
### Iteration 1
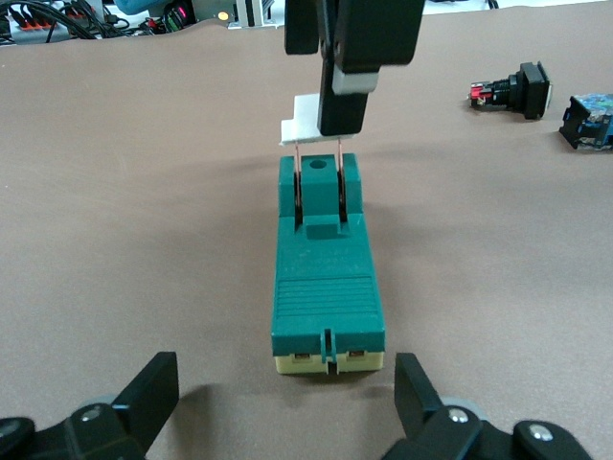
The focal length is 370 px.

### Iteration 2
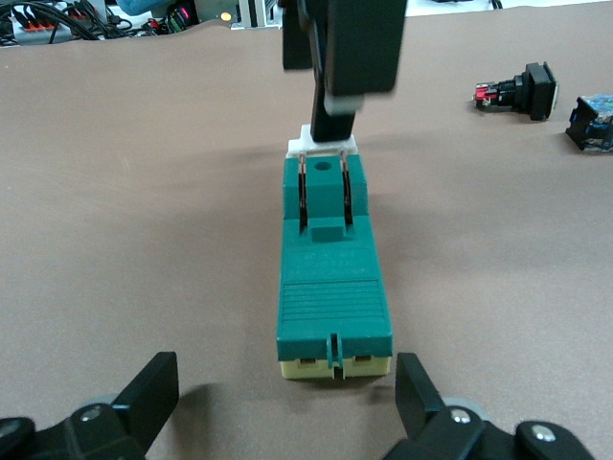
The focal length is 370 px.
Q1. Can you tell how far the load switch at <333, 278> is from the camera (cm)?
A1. The depth of the load switch at <333, 278> is 15.6 centimeters.

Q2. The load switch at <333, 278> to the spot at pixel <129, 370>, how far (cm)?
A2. The distance separating the load switch at <333, 278> and the spot at pixel <129, 370> is roughly 9.8 centimeters.

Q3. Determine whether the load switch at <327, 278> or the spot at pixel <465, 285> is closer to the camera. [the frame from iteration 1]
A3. Comparing the load switch at <327, 278> and the spot at pixel <465, 285>, the smaller distance from the camera belongs to the load switch at <327, 278>.

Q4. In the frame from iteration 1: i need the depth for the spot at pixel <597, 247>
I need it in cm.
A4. The distance between the lens and the spot at pixel <597, 247> is 20.3 centimeters.

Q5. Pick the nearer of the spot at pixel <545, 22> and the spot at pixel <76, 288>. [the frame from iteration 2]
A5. Looking at the spot at pixel <545, 22> and the spot at pixel <76, 288>, the camera sits closer to the spot at pixel <76, 288>.

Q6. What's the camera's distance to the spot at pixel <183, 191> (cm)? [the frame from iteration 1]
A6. The spot at pixel <183, 191> is at a depth of 26.6 centimeters.

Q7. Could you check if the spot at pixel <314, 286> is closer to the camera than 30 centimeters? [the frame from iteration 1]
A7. yes

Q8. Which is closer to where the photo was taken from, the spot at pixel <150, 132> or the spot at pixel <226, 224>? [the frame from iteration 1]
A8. Between the spot at pixel <150, 132> and the spot at pixel <226, 224>, the one more in the foreground is the spot at pixel <226, 224>.

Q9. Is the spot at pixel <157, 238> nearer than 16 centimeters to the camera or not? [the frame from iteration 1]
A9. no

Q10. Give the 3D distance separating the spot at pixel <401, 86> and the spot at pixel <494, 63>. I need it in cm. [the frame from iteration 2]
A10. The actual distance between the spot at pixel <401, 86> and the spot at pixel <494, 63> is close to 13.6 centimeters.

